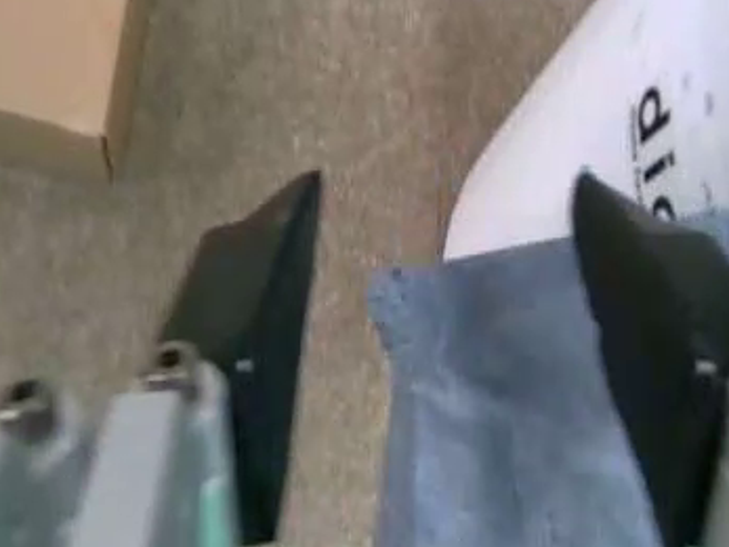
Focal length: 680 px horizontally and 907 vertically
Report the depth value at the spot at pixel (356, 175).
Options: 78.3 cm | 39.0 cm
39.0 cm
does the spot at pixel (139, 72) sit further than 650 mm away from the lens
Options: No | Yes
No
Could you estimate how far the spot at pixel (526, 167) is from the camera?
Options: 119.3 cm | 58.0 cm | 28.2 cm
28.2 cm
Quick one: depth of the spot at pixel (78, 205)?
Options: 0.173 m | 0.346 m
0.346 m
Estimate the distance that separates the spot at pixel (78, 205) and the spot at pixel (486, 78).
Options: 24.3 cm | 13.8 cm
24.3 cm
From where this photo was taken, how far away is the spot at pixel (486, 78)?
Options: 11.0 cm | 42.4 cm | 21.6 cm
42.4 cm
